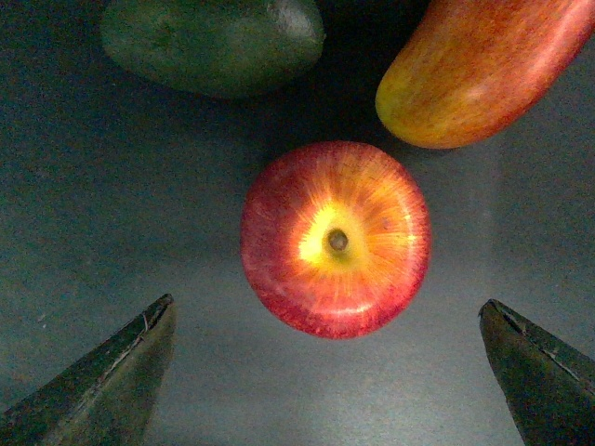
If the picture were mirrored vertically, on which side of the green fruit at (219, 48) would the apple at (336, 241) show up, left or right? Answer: right
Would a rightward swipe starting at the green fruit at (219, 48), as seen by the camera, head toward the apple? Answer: yes
